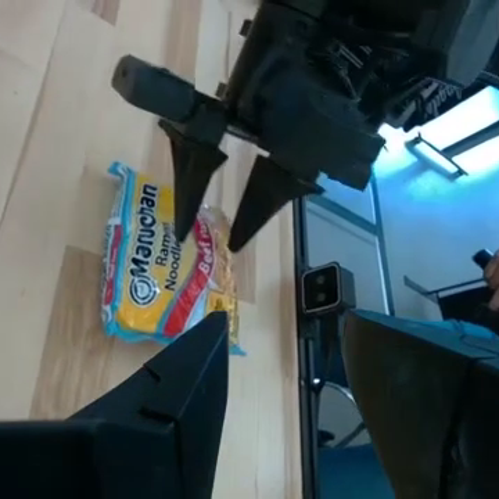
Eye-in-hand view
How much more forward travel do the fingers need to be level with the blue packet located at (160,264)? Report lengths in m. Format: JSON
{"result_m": 0.198}
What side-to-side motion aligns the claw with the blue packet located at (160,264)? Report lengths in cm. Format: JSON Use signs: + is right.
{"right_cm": -7.0}
